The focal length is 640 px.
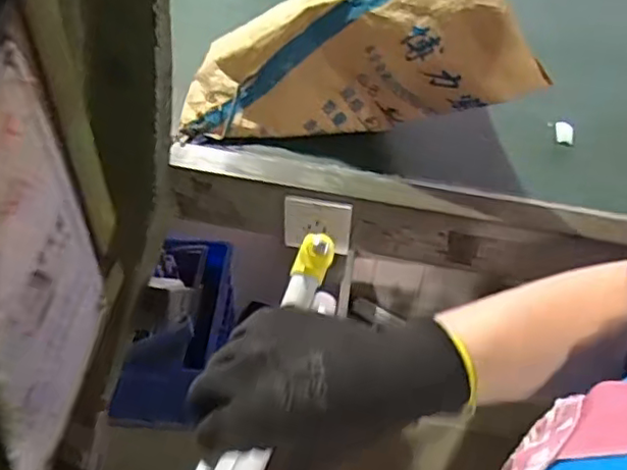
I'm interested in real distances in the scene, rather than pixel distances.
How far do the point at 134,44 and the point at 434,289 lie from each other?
1.666 metres

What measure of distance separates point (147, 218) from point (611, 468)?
19.3 centimetres

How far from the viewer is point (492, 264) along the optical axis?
0.845 meters

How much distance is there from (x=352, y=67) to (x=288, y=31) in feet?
0.315

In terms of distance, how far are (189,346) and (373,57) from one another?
30.69 inches

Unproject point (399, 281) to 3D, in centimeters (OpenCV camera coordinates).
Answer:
(24.3, 13.2, 180.8)

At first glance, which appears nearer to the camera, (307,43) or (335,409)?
(335,409)

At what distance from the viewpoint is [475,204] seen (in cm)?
82.0

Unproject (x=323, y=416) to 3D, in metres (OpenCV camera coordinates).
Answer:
(0.005, 0.091, 0.321)

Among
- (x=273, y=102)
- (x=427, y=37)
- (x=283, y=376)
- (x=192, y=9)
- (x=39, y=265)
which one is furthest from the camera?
(x=192, y=9)

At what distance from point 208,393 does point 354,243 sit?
0.555m

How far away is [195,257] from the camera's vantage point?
152.4cm

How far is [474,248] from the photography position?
833 millimetres

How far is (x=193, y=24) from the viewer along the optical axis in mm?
1305

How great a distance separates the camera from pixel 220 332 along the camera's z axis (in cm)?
152.6

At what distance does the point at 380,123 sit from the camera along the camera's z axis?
2.966 feet

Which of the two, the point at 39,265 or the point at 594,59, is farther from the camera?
the point at 594,59

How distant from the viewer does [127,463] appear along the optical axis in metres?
1.505

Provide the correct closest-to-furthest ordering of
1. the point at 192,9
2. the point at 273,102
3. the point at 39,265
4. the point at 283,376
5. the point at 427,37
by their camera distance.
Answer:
the point at 39,265, the point at 283,376, the point at 427,37, the point at 273,102, the point at 192,9

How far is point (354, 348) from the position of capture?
1.110 ft

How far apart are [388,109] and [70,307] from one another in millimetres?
742

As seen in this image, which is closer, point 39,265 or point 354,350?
point 39,265

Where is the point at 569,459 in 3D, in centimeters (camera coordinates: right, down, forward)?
(9.3, 8.2, 23.2)
